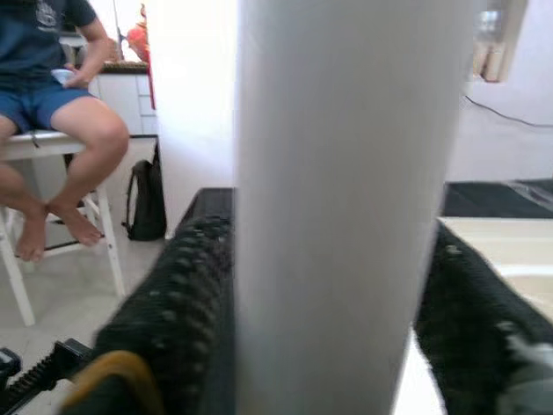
* **the surface at column 289, row 376 depth estimate:** 63 mm
* **the surface at column 391, row 32 camera distance:** 47 mm
* **the surface at column 353, row 285 z-depth:** 57 mm
* **the surface at column 337, row 294 distance to camera:** 57 mm
